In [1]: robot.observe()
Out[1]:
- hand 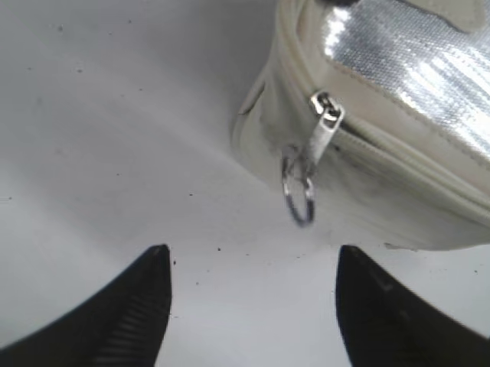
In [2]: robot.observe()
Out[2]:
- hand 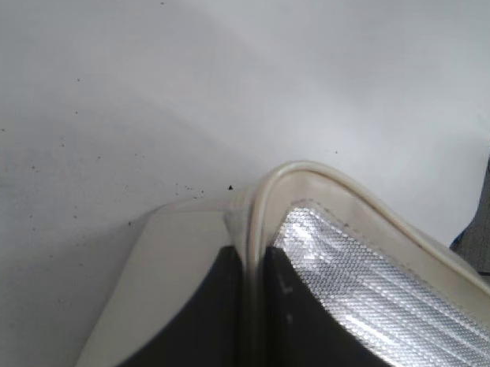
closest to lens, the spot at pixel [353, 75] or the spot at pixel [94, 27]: the spot at pixel [94, 27]
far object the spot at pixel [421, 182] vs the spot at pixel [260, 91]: the spot at pixel [421, 182]
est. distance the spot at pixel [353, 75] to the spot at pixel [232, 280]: 26.7 cm
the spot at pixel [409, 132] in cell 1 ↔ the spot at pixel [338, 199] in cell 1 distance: 4.7 cm
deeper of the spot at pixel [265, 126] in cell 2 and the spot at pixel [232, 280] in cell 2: the spot at pixel [265, 126] in cell 2
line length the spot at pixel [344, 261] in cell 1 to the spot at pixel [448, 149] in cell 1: 5.4 cm
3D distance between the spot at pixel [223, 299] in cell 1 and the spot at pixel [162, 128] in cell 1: 11.5 cm
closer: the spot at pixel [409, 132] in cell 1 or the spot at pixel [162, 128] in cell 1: the spot at pixel [409, 132] in cell 1
